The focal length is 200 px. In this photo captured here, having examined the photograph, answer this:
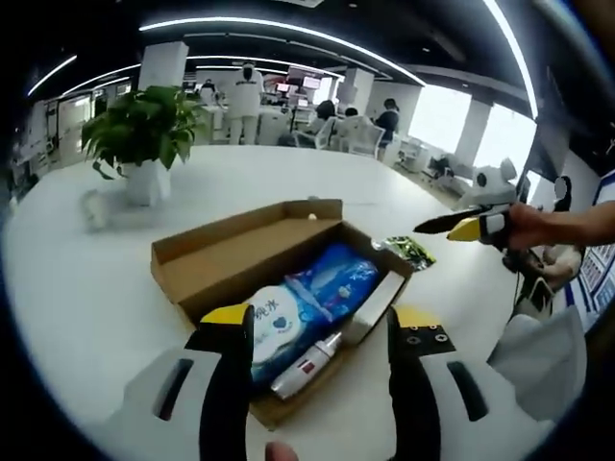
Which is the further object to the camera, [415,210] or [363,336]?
[415,210]

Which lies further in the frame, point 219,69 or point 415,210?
point 219,69

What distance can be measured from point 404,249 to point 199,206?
1.718ft

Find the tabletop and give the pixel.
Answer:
(86,279)

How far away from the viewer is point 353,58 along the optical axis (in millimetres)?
4384

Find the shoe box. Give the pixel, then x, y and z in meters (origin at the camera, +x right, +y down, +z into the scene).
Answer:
[227,248], at (-0.145, 0.042, 0.309)

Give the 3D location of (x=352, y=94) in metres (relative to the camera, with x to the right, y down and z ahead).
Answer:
(0.722, -2.575, 3.482)

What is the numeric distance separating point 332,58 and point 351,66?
81.4 centimetres

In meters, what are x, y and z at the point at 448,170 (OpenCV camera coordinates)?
(3.038, -1.199, 3.876)

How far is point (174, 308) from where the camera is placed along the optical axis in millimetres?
228

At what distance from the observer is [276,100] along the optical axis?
191.33 inches

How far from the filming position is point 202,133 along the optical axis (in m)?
0.45

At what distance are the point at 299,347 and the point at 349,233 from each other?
0.21 metres

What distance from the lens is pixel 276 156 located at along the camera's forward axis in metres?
0.89

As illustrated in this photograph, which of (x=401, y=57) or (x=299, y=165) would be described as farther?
(x=401, y=57)

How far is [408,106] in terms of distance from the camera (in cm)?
496.4

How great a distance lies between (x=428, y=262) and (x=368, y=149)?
292.8 centimetres

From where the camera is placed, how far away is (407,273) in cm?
29.7

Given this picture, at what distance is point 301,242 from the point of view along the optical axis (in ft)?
0.95
